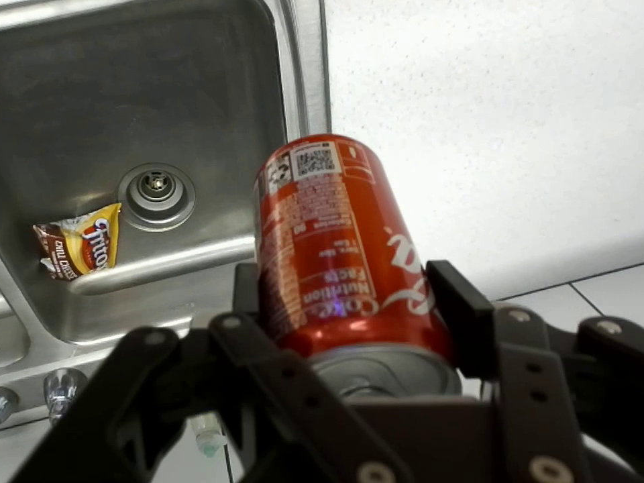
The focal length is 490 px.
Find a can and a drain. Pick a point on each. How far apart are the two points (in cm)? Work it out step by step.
Can: pixel (345, 297), depth ≈ 13.3 cm
Drain: pixel (155, 188), depth ≈ 68.6 cm
Difference across the image ≈ 18.3 cm
Depth difference = 68.6 - 13.3 = 55.3 cm
Total distance = √(difference across the image² + depth difference²) = √(18.3² + 55.3²) = 58.2 cm
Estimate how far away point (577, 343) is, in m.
0.119
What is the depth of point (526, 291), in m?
0.801
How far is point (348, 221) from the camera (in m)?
0.151
